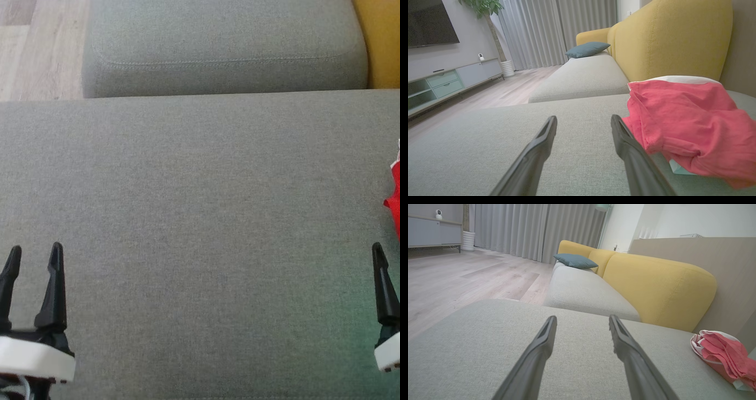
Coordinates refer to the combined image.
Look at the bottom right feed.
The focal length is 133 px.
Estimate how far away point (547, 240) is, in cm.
344.8
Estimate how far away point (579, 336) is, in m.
0.35
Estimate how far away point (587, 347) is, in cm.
32.6
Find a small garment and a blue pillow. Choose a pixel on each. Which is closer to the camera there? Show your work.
Small garment: pixel (723, 356), depth ≈ 32.2 cm
Blue pillow: pixel (574, 260), depth ≈ 171.8 cm
Depths: 32.2 < 171.8
Closer to the camera: small garment
